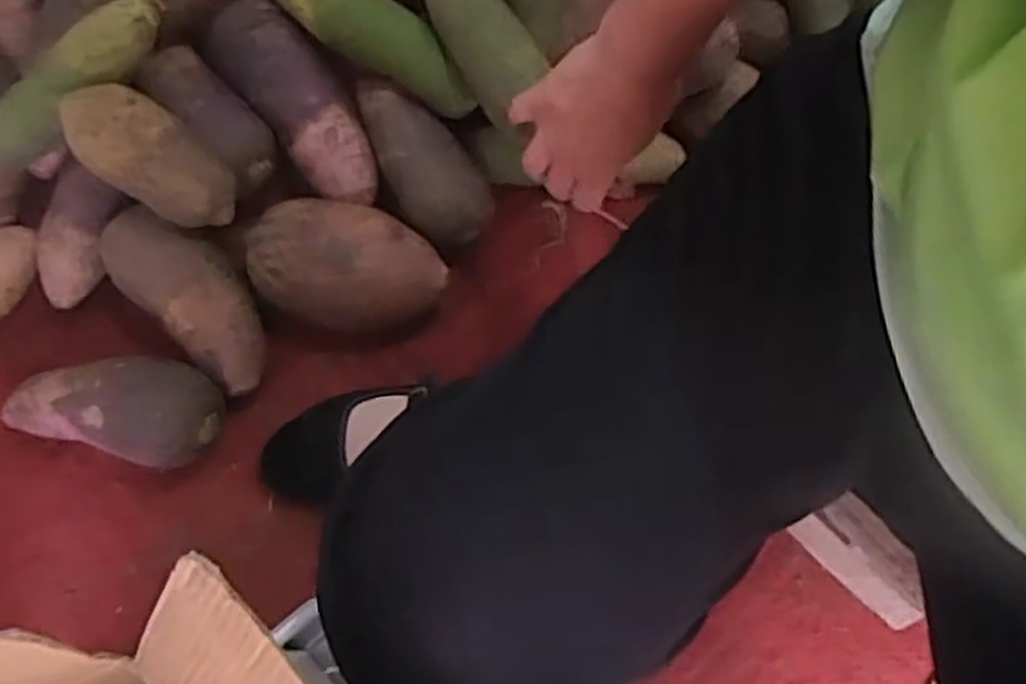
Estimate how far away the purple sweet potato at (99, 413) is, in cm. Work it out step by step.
Endpoints: (22, 383), (219, 431)
Real span ≈ 15.8 cm
Span in pixels = √((219 - 22)² + (431 - 383)²) = 203 px
Focal length ≈ 880 px
Depth = focal length · real span / span in pixels = 880 · 15.8 / 203 = 68.5 cm
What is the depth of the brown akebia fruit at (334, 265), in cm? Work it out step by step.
Endpoints: (244, 248), (447, 286)
Real span ≈ 16.5 cm
Span in pixels = √((447 - 244)² + (286 - 248)²) = 207 px
Depth = focal length · real span / span in pixels = 880 · 16.5 / 207 = 70.1 cm
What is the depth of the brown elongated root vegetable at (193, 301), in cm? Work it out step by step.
Endpoints: (108, 223), (264, 372)
Real span ≈ 17.3 cm
Span in pixels = √((264 - 108)² + (372 - 223)²) = 216 px
Depth = focal length · real span / span in pixels = 880 · 17.3 / 216 = 70.5 cm
